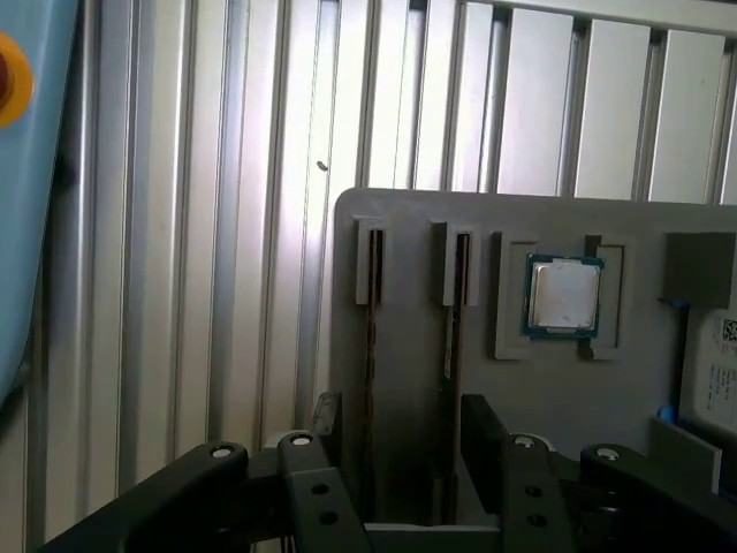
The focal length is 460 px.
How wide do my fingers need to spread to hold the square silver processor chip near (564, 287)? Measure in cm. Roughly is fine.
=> 3
